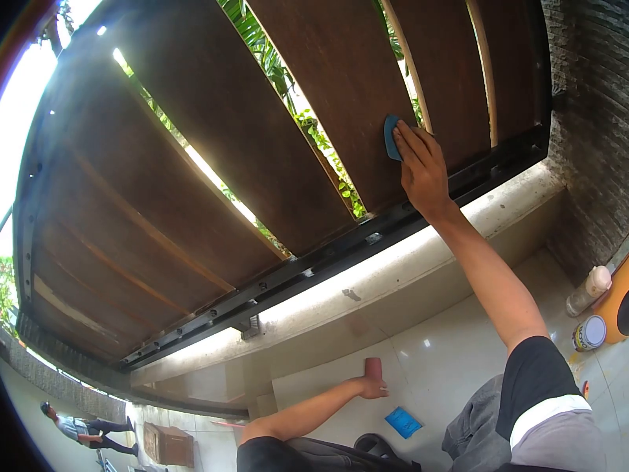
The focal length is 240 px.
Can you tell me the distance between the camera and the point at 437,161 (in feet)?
1.00

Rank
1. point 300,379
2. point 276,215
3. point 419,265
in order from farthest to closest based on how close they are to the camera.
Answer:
point 300,379 > point 419,265 > point 276,215

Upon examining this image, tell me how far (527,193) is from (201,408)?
1.79m

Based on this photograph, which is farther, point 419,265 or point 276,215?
point 419,265

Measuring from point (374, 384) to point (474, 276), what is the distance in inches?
14.20

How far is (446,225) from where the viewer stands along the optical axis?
1.058ft

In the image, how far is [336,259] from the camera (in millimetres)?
499

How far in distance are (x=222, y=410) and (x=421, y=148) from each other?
1.69 meters

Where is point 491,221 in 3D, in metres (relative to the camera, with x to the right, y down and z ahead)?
(0.419, -0.038, 0.462)

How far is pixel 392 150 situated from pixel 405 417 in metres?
0.71

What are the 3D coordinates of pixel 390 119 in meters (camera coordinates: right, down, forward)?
(0.108, -0.174, 0.317)

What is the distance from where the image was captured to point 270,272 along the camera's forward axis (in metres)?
0.49

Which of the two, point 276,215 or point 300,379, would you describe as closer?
point 276,215

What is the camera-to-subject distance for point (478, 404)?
219 millimetres

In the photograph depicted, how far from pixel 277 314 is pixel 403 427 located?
504 mm

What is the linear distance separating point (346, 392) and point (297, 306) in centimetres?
25.6

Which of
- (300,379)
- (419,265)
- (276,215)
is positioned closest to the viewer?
(276,215)

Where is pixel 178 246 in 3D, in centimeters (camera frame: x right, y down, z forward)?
(-25.5, 1.7, 39.9)

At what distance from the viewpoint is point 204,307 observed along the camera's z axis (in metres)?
0.53

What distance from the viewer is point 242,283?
49.5 cm

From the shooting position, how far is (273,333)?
23.18 inches

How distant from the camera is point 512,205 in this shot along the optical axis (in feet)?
1.47
